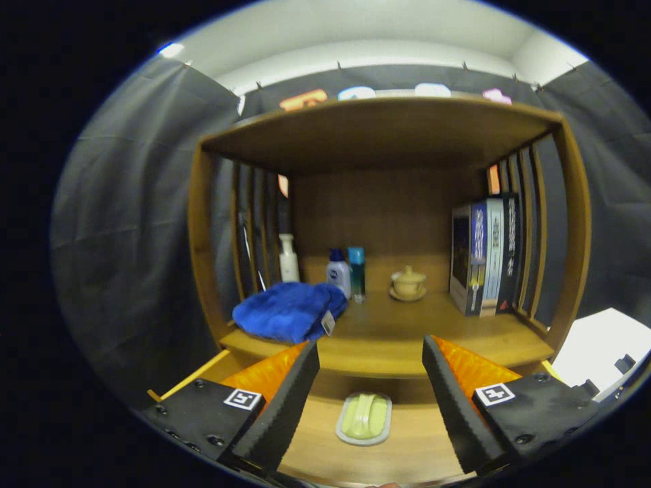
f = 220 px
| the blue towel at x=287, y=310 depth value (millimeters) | 374 |
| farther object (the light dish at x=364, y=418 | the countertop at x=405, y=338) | countertop |
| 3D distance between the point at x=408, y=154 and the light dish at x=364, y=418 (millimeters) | 587 |
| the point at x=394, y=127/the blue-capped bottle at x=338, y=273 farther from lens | blue-capped bottle at x=338, y=273 |
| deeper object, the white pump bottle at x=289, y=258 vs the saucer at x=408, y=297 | white pump bottle |
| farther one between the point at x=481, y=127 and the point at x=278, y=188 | point at x=278, y=188 |
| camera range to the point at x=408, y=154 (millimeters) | 443 |
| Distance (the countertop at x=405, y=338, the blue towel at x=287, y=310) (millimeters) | 215 |
